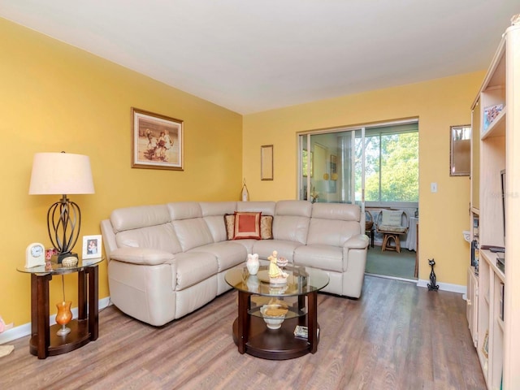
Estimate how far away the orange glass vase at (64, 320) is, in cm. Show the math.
Edges: (65, 301), (62, 336)
True size ≈ 27.0 cm
Apparent size = √((65 − 62)² + (336 − 301)²) = 35 px
Focal length ≈ 270 px
Distance from the camera = focal length × true size / apparent size = 270 × 27.0 / 35 = 208.3 cm
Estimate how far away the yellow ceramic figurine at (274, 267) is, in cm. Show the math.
Edges: (275, 250), (279, 284)
True size ≈ 27.1 cm
Apparent size = √((279 − 275)² + (284 − 250)²) = 34 px
Distance from the camera = focal length × true size / apparent size = 270 × 27.1 / 34 = 215.2 cm
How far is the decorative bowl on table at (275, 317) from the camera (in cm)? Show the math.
Edges: (260, 311), (288, 311)
True size ≈ 21.4 cm
Apparent size = 288 − 260 = 28 px
Distance from the camera = focal length × true size / apparent size = 270 × 21.4 / 28 = 206.4 cm
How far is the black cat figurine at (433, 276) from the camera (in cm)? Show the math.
Edges: (433, 258), (433, 290)
True size ≈ 37.9 cm
Apparent size = 290 − 258 = 32 px
Distance from the camera = focal length × true size / apparent size = 270 × 37.9 / 32 = 319.8 cm
